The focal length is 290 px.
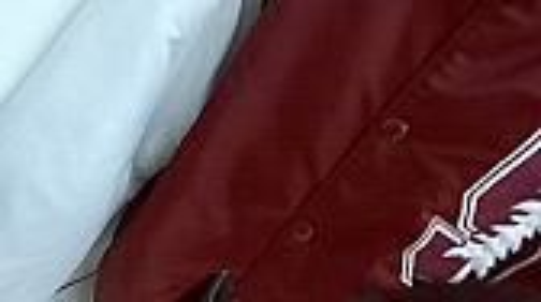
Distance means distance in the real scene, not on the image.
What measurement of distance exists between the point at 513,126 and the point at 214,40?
21.2cm

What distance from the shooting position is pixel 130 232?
289mm

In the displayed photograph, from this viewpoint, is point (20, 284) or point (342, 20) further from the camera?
point (20, 284)

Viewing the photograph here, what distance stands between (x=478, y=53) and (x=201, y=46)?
0.616 ft

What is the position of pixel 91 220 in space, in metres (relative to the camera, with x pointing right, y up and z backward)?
(-0.155, -0.055, -0.255)

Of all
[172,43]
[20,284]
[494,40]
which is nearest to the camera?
[494,40]

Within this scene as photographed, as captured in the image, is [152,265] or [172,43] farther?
[152,265]

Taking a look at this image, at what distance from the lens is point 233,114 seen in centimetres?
22.5

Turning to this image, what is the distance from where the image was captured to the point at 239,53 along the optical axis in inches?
8.74

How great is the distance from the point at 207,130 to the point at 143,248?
135mm

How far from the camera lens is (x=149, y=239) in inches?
10.54

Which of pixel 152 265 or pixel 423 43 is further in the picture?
pixel 152 265

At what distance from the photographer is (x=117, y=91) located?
20.3 centimetres

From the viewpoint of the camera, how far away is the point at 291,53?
0.678 feet

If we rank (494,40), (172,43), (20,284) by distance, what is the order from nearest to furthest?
(494,40)
(172,43)
(20,284)

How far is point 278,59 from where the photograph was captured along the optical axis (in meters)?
0.209

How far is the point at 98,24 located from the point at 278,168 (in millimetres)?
160

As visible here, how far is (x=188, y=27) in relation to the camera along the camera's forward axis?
207mm

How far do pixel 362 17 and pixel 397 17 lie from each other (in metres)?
0.021

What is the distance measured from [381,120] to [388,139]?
14 millimetres

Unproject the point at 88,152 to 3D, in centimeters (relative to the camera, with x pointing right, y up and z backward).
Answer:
(-13.2, 0.5, -21.3)

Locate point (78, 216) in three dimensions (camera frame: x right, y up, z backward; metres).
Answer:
(-0.157, -0.049, -0.241)

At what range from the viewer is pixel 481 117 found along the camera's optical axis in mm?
176
